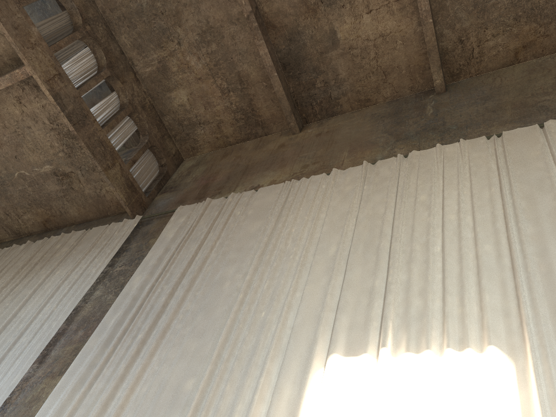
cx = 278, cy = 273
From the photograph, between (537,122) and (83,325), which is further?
(83,325)

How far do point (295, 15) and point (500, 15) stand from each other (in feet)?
12.6

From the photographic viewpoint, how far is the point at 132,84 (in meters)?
11.2

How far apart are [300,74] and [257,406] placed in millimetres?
7856

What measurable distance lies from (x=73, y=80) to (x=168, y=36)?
2.29 meters

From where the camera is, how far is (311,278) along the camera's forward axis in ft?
20.9

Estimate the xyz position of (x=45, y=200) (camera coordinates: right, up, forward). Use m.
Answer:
(-5.76, 1.81, 11.82)

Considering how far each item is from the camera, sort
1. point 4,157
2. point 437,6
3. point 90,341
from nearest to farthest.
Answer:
point 90,341 < point 437,6 < point 4,157

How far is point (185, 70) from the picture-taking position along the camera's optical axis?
11.0m

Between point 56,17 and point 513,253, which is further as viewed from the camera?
point 56,17

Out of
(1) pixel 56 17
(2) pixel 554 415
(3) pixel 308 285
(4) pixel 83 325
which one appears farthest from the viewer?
(1) pixel 56 17

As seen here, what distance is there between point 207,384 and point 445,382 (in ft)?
8.89

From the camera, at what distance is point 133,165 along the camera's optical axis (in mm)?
10845

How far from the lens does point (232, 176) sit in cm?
1054

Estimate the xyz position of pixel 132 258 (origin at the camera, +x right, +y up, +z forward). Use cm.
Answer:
(-287, 29, 941)

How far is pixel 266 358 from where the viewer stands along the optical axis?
5.55 m

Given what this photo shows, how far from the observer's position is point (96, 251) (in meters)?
9.97

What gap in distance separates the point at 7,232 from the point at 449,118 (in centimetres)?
1150

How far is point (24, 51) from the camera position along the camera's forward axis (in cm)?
861

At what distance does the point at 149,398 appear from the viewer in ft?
19.3

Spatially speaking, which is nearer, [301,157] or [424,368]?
[424,368]

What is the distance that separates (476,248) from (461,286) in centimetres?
62

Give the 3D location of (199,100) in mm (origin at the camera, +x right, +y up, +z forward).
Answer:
(-1875, 4131, 11404)
